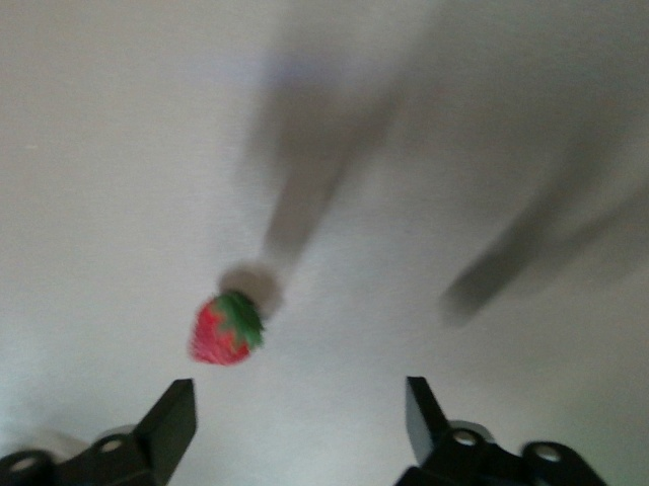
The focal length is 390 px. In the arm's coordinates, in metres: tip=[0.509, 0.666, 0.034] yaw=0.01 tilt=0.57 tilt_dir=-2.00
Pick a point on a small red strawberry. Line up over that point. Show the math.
Small red strawberry: pixel (228, 329)
Where the gripper would land: (321, 329)
Offset right in the picture: about -0.042 m
Offset up in the picture: about 0.002 m
Picture right, in the arm's axes = (cos(yaw), sin(yaw)) = (cos(0.01), sin(0.01)) = (1.000, 0.010)
Picture up, in the arm's axes = (-sin(yaw), cos(yaw)) = (-0.010, 1.000)
Move = offset right * picture right + offset up * picture up = -0.042 * (1.000, 0.010) + 0.002 * (-0.010, 1.000) = (-0.042, 0.002) m
Goal = tip + move = (0.509, 0.666) + (-0.042, 0.002) = (0.467, 0.668) m
Distance to move = sqrt((-0.042)^2 + 0.002^2) = 0.042 m
Lined up to begin with (within 0.02 m)? 0.042 >= 0.02, so no
